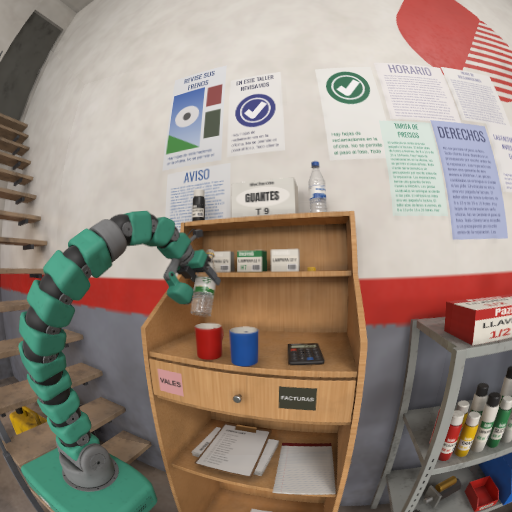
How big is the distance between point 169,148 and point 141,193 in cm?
28.8

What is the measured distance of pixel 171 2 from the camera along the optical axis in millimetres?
1375

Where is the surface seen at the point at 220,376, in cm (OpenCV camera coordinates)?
(-9.9, 33.5, 64.5)

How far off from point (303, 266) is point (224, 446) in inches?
32.29

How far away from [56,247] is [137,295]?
0.95m

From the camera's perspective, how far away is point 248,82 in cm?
111.3

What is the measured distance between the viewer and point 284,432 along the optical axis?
963 millimetres

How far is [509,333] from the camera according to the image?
440 millimetres

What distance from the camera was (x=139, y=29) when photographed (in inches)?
56.80

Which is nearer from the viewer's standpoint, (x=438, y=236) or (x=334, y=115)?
(x=438, y=236)

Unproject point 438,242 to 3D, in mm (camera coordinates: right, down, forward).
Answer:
(752, -56, 857)

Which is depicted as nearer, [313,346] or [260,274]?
[313,346]

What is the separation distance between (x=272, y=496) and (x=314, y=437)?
0.59 metres

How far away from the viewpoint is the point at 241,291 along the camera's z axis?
1.06 meters

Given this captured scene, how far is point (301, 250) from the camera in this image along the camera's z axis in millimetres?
1001

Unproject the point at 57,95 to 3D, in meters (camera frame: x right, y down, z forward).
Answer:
(-2.152, -1.740, 1.751)

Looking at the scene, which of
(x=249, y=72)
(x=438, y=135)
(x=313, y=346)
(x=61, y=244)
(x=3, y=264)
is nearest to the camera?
(x=313, y=346)

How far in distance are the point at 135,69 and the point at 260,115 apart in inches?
47.26

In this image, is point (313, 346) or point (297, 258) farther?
point (297, 258)

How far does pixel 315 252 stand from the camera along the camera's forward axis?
985 mm

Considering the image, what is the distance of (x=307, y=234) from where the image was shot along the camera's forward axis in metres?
1.00

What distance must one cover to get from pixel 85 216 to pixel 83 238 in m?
1.26

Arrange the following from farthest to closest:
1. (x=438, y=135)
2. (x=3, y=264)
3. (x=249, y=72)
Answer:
(x=3, y=264) > (x=249, y=72) > (x=438, y=135)
